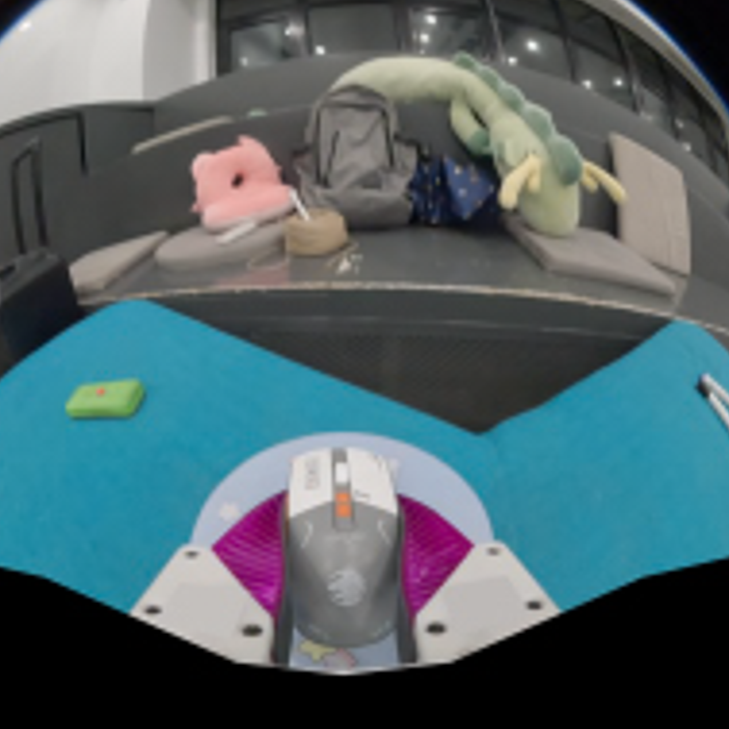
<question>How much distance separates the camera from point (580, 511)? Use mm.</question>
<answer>The distance between the lens and point (580, 511) is 200 mm.</answer>
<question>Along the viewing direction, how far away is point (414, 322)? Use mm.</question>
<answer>The image puts point (414, 322) at a depth of 577 mm.</answer>
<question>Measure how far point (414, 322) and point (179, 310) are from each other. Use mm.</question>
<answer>A string stretched from point (414, 322) to point (179, 310) would measure 453 mm.</answer>
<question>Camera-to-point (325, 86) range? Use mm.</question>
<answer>The image puts point (325, 86) at a depth of 1167 mm.</answer>
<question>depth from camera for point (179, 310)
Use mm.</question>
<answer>From where the picture was taken, point (179, 310) is about 592 mm away.</answer>
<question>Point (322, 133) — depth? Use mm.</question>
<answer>The scene depth at point (322, 133) is 745 mm.</answer>
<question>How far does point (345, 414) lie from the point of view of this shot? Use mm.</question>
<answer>Point (345, 414) sits 306 mm from the camera.</answer>
